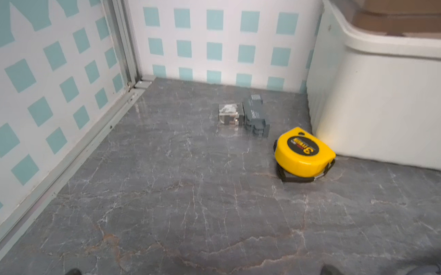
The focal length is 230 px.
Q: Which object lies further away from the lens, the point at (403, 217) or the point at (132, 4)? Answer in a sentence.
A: Of the pair the point at (403, 217) and the point at (132, 4), the one farther out is the point at (132, 4).
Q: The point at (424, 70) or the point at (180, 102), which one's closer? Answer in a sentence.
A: Of the point at (180, 102) and the point at (424, 70), nearest the camera position is the point at (424, 70).
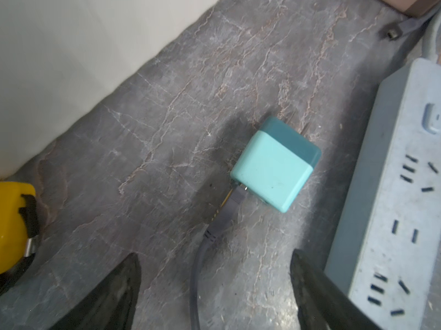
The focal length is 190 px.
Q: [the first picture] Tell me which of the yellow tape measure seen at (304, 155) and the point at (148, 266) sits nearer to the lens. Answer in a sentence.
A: Looking at the yellow tape measure seen at (304, 155) and the point at (148, 266), what sits nearer the lens is the point at (148, 266).
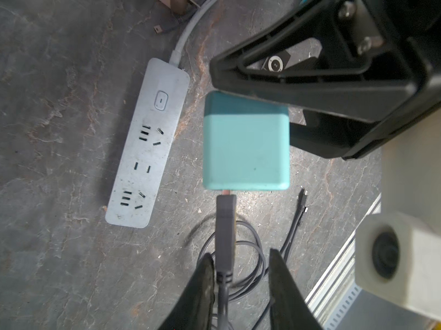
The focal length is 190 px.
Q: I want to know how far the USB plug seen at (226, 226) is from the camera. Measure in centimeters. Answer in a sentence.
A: The depth of the USB plug seen at (226, 226) is 8.9 centimetres.
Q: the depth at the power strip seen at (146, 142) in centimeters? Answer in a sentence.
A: The power strip seen at (146, 142) has a depth from the camera of 20.9 centimetres.
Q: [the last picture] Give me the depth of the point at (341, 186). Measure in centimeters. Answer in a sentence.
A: The range from the camera to the point at (341, 186) is 32.5 centimetres.
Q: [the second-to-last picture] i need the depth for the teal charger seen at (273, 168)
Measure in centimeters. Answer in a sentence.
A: Along the camera's viewing axis, the teal charger seen at (273, 168) is 11.7 centimetres out.
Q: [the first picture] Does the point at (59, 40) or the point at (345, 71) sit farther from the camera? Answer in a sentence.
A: Of the point at (59, 40) and the point at (345, 71), the one farther from the camera is the point at (59, 40).
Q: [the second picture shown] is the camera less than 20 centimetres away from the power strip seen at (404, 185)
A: yes
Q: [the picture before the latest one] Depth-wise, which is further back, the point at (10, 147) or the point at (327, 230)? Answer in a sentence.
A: From the camera's viewpoint, the farther of the point at (10, 147) and the point at (327, 230) is the point at (327, 230).
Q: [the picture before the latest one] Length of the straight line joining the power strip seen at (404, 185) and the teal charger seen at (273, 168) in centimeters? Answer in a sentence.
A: distance from the power strip seen at (404, 185) to the teal charger seen at (273, 168) is roughly 8.1 centimetres
